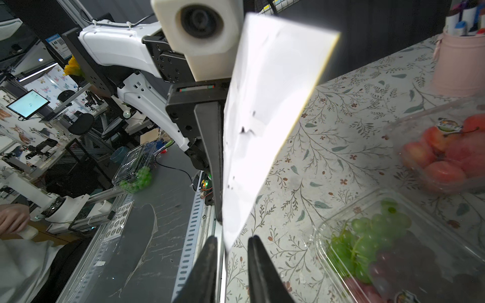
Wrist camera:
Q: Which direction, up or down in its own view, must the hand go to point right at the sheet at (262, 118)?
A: Up
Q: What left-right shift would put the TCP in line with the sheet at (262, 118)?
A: 0.008 meters right
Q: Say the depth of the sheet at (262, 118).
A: 0.054 meters
